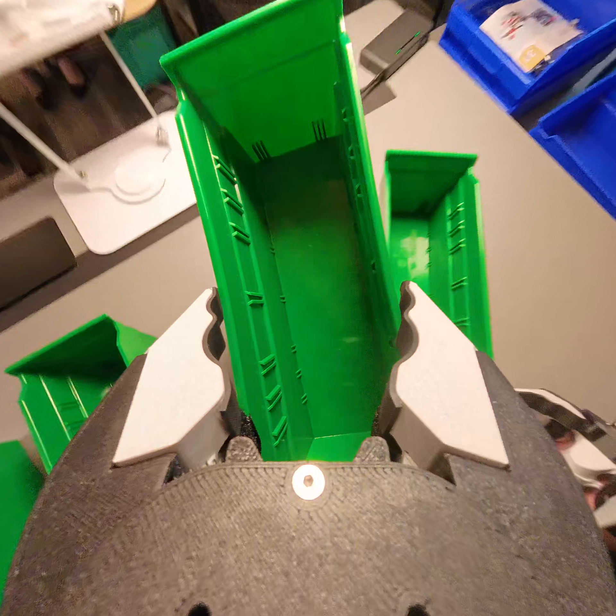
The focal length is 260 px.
How far back from the lens is the grey table at (540, 300)? About 0.364m.
How far from the spot at pixel (159, 202) is the lifted green bin at (300, 233)? About 0.292m.
Tell me the distance from the viewpoint to the lifted green bin at (300, 233). About 0.221m.
What's farther from the viewpoint: the spot at pixel (197, 77) or the spot at pixel (137, 116)? The spot at pixel (137, 116).
